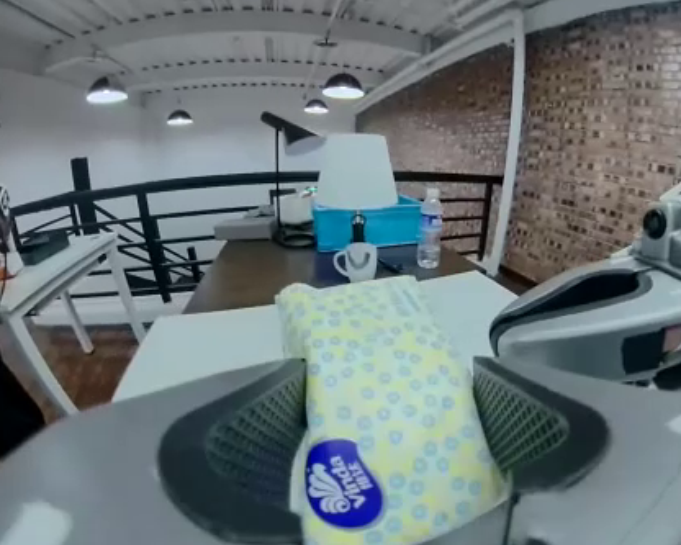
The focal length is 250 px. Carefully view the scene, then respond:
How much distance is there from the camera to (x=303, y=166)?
520.7 cm

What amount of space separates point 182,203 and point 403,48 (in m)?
4.517

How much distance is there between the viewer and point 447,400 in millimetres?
85

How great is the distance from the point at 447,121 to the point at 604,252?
2307 mm

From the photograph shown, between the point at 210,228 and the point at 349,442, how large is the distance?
4.923 meters

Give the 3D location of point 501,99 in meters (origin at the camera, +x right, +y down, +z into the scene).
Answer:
(1.487, -1.653, 1.675)

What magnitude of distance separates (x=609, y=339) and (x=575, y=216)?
2052 mm

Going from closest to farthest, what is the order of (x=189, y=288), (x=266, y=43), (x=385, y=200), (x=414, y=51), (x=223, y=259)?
(x=385, y=200), (x=223, y=259), (x=189, y=288), (x=414, y=51), (x=266, y=43)

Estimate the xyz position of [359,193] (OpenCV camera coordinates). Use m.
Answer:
(0.039, -0.177, 0.539)

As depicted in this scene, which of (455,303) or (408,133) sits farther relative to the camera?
(408,133)

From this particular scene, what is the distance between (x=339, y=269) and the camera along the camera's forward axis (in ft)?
2.076

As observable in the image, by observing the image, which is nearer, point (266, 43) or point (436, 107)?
point (436, 107)

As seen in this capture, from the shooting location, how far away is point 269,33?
230.5 cm

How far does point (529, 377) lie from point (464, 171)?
2.939m

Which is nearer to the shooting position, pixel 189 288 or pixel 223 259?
pixel 223 259

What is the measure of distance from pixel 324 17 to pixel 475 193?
9.783ft

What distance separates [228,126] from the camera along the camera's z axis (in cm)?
475.3

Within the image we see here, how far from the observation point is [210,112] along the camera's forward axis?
453.4cm

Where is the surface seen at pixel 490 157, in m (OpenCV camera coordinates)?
(1.468, -1.135, 1.993)

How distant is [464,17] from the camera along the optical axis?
4.724ft

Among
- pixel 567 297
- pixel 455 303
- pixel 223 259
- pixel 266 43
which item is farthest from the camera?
pixel 266 43

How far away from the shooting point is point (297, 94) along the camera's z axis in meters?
4.905

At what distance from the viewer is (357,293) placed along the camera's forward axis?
0.402ft
